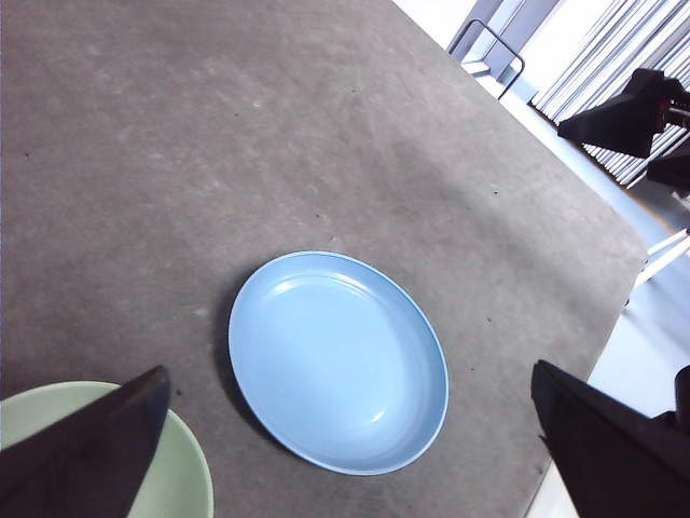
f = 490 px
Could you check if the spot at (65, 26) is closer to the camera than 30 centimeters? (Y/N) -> N
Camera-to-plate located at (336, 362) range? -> 42.1 centimeters
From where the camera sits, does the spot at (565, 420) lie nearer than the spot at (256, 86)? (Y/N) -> Y
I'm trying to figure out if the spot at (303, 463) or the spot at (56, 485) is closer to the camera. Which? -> The spot at (56, 485)
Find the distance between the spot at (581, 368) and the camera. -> 58.2 centimeters
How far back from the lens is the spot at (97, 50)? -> 52.9 centimeters
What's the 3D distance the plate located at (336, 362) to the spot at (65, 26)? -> 46.2 centimeters
